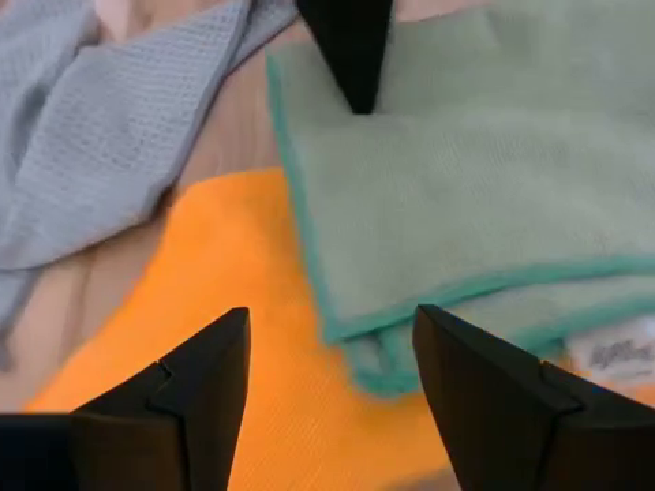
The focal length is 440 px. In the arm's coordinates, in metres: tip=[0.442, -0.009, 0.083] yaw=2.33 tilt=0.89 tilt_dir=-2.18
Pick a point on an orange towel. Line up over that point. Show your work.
Orange towel: pixel (330, 438)
Going straight down, the gripper lands at: (360, 384)
Gap right in the picture ≈ -0.014 m
Gap up in the picture ≈ -0.019 m
Picture right, in the arm's axes = (cos(yaw), sin(yaw)) = (cos(2.33), sin(2.33)) = (-0.688, 0.725)
Picture up, in the arm's axes = (-sin(yaw), cos(yaw)) = (-0.725, -0.688)
Move = gap right * picture right + gap up * picture up = -0.014 * (-0.688, 0.725) + (-0.019) * (-0.725, -0.688) = (0.023, 0.003) m
Goal = tip + move = (0.442, -0.009) + (0.023, 0.003) = (0.465, -0.006) m
Length of the move = sqrt(0.023^2 + 0.003^2) = 0.023 m
Lined up to begin with (within 0.02 m)? 0.023 >= 0.02, so no
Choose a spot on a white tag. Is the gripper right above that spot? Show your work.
White tag: pixel (616, 352)
Going straight down, the gripper lands at: (360, 384)
Gap right in the picture ≈ 0.097 m
Gap up in the picture ≈ 0.010 m
Picture right, in the arm's axes = (cos(yaw), sin(yaw)) = (cos(2.33), sin(2.33)) = (-0.688, 0.725)
Picture up, in the arm's axes = (-sin(yaw), cos(yaw)) = (-0.725, -0.688)
Move = gap right * picture right + gap up * picture up = 0.097 * (-0.688, 0.725) + 0.010 * (-0.725, -0.688) = (-0.074, 0.063) m
Goal = tip + move = (0.442, -0.009) + (-0.074, 0.063) = (0.368, 0.054) m
Length of the move = sqrt((-0.074)^2 + 0.063^2) = 0.097 m
Lined up (within 0.02 m)? 0.097 >= 0.02, so no
